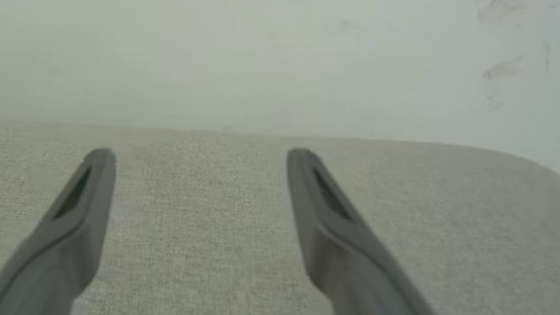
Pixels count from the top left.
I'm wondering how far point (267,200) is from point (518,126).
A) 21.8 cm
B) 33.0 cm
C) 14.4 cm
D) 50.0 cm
D
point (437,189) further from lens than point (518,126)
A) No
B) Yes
A
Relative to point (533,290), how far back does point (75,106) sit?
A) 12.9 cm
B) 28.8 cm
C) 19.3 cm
B
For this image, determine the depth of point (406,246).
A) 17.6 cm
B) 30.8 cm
B
